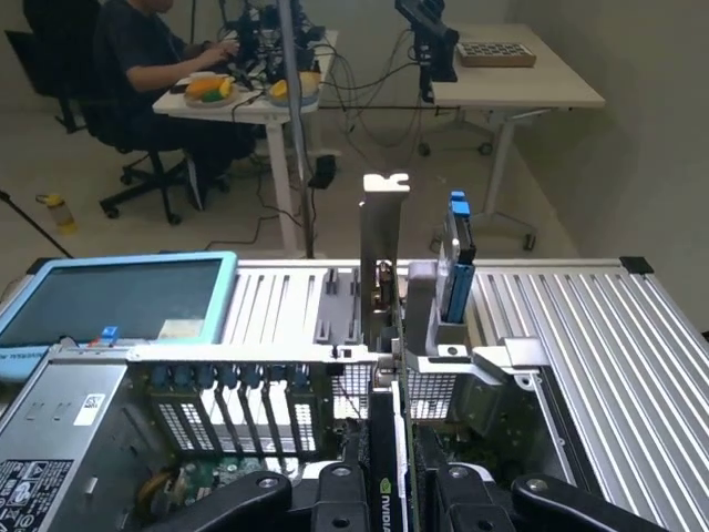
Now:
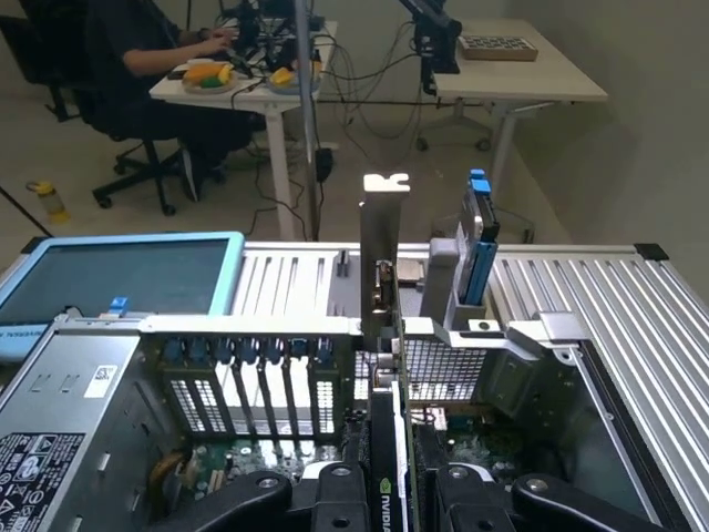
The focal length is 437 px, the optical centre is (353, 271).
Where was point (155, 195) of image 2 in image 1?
[161, 205]
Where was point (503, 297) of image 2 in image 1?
[487, 313]
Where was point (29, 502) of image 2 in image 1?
[20, 526]
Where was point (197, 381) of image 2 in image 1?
[183, 405]
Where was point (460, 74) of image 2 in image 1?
[457, 82]
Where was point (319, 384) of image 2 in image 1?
[297, 406]
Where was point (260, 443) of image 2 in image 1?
[246, 461]
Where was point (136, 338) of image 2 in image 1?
[124, 367]
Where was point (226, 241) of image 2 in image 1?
[219, 261]
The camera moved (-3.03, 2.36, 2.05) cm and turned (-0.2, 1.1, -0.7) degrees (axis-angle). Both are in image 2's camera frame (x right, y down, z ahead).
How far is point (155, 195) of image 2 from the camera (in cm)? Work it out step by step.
Same point in image 1: (161, 205)
Lens distortion: small
Corrected for the turn = (161, 205) rotated by (0.2, -1.1, 0.7) degrees = (152, 200)
Shift in y = 200 - 195 = 5 px, too small to triangulate
Estimated depth ≈ 239.1 cm
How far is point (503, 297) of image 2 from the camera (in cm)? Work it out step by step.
Same point in image 1: (487, 313)
Lens distortion: small
Corrected for the turn = (487, 313) rotated by (0.2, -1.1, 0.7) degrees = (477, 313)
Shift in x = 477 - 503 = -26 px
Pixels from centre = 477 - 353 = 124 px
Depth = (focal length · move right - pixels from centre · move ahead) / shift = (437 · (-3.03) - 124 · 2.05) / (-26) = (-1324.11 - 254.2) / (-26) = -1578.31 / (-26) = 60.7 cm
